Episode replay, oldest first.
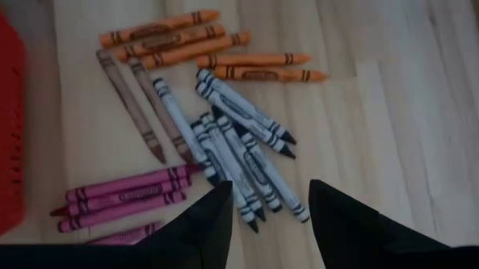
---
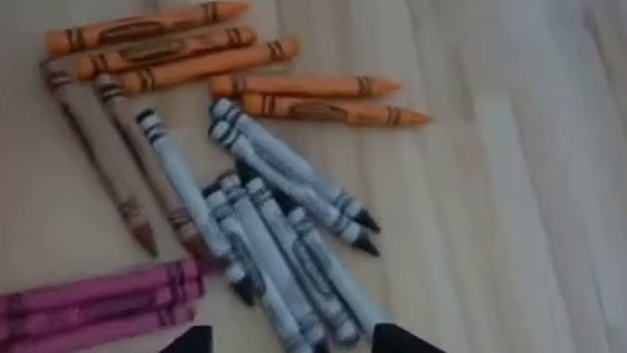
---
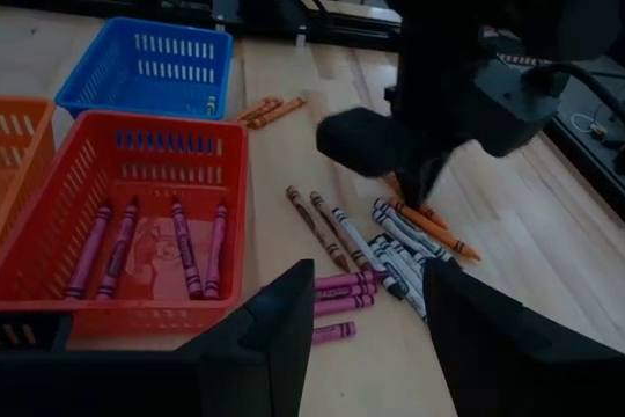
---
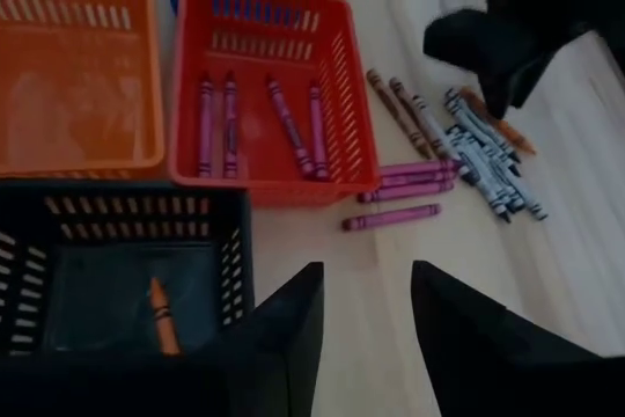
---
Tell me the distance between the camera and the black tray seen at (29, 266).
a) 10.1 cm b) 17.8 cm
b) 17.8 cm
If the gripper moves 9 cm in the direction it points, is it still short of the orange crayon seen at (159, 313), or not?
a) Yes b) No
b) No
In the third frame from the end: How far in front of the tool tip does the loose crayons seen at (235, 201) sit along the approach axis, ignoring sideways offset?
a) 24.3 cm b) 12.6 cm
b) 12.6 cm
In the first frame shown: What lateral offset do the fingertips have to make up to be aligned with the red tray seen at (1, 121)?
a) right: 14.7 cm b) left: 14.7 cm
b) left: 14.7 cm
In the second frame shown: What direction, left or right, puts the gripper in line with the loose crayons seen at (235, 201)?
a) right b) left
b) left
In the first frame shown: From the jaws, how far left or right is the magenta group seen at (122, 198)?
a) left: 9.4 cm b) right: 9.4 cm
a) left: 9.4 cm
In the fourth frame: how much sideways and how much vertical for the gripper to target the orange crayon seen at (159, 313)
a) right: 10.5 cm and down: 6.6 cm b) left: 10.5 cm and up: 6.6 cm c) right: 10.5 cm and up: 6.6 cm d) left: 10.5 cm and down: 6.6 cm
d) left: 10.5 cm and down: 6.6 cm
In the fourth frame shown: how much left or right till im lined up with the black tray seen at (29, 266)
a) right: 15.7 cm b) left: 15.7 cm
b) left: 15.7 cm
